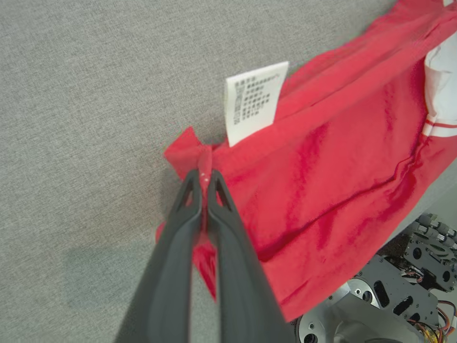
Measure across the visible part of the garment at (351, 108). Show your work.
Actual size ≈ 16.6 cm
Opposite edges: (314, 58), (419, 198)
Apparent size = √((419 − 314)² + (198 − 58)²) = 175 px
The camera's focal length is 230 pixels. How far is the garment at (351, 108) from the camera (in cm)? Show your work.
Depth = focal length × actual size ÷ apparent size = 230 × 16.6 ÷ 175 = 21.8 cm
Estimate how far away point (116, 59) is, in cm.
18.5
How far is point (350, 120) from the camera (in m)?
0.218
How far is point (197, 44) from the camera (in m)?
0.197
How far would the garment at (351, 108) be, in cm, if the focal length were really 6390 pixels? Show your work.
Depth = focal length × actual size ÷ apparent size = 6390 × 16.6 ÷ 175 = 606.1 cm
